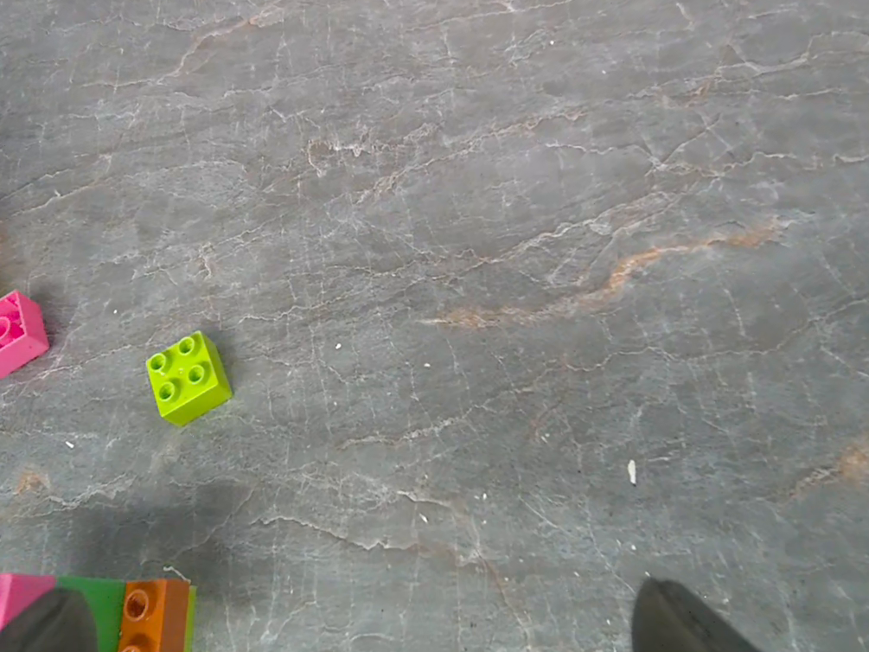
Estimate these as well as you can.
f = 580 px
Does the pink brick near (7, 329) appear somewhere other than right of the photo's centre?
yes
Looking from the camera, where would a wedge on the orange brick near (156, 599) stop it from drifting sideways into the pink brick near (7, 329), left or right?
left
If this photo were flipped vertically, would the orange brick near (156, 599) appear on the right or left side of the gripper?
left
